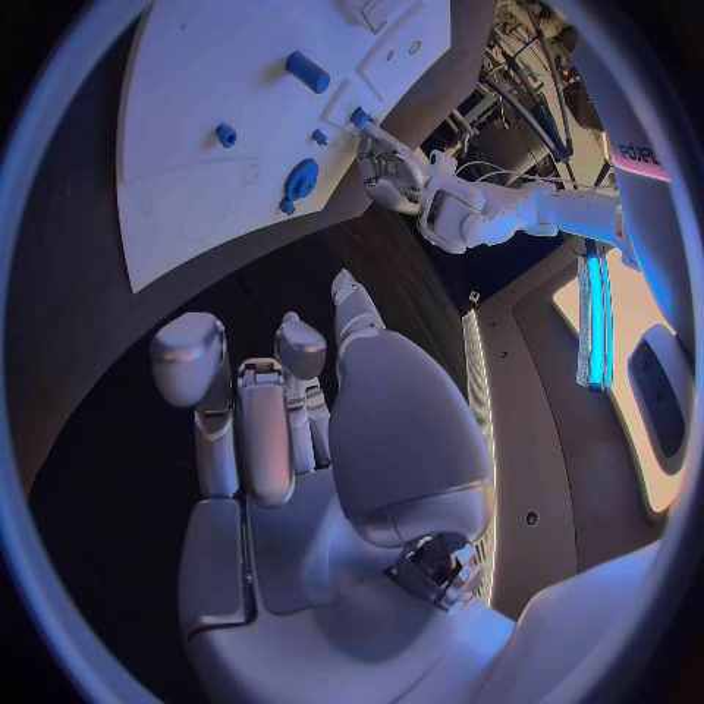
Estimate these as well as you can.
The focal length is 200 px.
The additional distance from the camera to the surface at <412, 250>, beyond the surface at <219, 172>, is 1.97 m.
The depth of the surface at <508, 380> is 1.73 m.
distance from the surface at <412, 250> to the surface at <465, 387> is roughly 1.41 m
Straight-line distance, the surface at <483, 279> to the surface at <216, 175>: 3.19 m.
